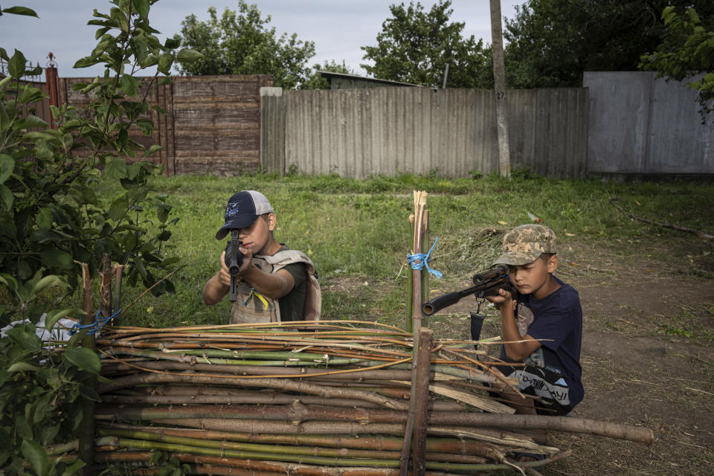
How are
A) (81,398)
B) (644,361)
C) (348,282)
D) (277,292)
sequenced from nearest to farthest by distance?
1. (81,398)
2. (277,292)
3. (644,361)
4. (348,282)

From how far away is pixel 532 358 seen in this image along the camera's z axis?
2.82 metres

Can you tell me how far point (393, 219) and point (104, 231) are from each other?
598 cm

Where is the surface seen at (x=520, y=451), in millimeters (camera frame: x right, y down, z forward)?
(640, 835, 2137)

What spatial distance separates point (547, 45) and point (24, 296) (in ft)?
68.2

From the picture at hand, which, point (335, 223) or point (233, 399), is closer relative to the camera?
point (233, 399)

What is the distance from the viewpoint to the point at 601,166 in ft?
40.7

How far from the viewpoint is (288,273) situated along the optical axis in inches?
110

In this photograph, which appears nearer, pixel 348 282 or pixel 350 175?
pixel 348 282

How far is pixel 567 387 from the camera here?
2742 millimetres

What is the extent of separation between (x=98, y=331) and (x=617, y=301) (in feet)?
16.2

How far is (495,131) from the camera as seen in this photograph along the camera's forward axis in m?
11.9

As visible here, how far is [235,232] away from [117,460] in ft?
3.70

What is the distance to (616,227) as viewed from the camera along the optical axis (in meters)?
8.01

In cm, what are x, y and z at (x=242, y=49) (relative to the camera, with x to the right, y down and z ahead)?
(-581, -953, 2756)

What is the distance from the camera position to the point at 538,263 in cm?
282

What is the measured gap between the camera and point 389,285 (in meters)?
5.84

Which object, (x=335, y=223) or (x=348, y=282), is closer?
(x=348, y=282)

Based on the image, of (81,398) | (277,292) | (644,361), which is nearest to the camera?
(81,398)

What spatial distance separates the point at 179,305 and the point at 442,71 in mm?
32909

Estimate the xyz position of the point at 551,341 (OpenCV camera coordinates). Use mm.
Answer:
(946, 501, 2652)

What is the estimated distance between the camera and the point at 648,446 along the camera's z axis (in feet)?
10.2

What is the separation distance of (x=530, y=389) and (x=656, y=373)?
1770 mm
